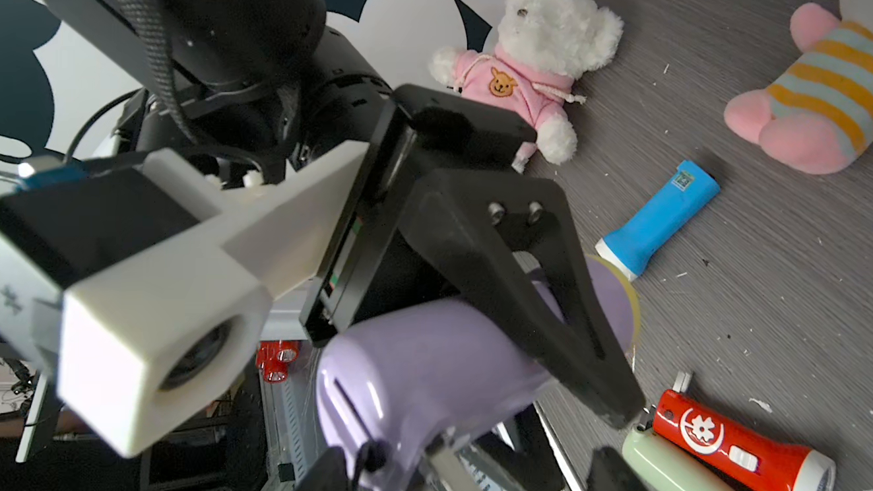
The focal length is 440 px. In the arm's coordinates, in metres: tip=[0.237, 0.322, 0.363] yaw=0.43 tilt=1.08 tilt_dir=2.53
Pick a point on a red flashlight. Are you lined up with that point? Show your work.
Red flashlight: pixel (789, 472)
Going straight down, the gripper lands at: (808, 433)
Offset right in the image ≈ -0.008 m
Offset up in the image ≈ -0.023 m
Image right, in the arm's axes = (cos(yaw), sin(yaw)) = (cos(0.43), sin(0.43)) = (0.909, 0.417)
Image up, in the arm's axes = (-sin(yaw), cos(yaw)) = (-0.417, 0.909)
Move = offset right × image right + offset up × image up = -0.008 × (0.909, 0.417) + (-0.023) × (-0.417, 0.909) = (0.002, -0.024) m
New position = tip + move = (0.237, 0.322) + (0.002, -0.024) = (0.239, 0.298) m
Length of the move = √(0.002² + (-0.024)²) = 0.024 m
Lined up (within 0.02 m)? 0.024 ≥ 0.02, so no
